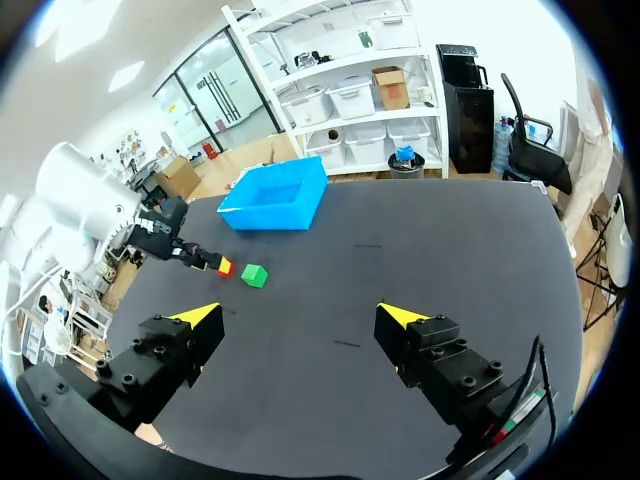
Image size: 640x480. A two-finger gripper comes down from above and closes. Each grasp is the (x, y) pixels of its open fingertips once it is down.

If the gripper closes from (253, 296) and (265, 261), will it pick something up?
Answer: Yes

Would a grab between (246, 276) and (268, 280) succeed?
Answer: Yes

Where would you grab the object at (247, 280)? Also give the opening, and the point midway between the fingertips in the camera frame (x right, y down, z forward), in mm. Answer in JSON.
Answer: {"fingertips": [[252, 291], [264, 266]], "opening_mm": 52, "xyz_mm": [-88, 81, 366]}

